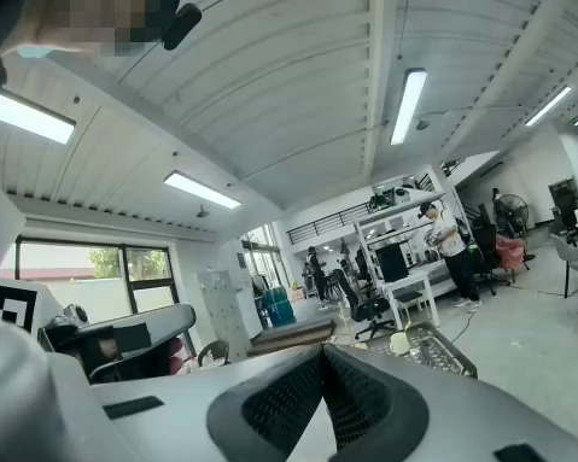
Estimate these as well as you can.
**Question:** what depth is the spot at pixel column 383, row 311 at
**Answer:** It's 2.12 metres away.

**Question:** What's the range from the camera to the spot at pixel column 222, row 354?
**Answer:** Roughly 2.39 metres.

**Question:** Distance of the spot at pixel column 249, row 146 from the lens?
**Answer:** Around 2.26 metres.

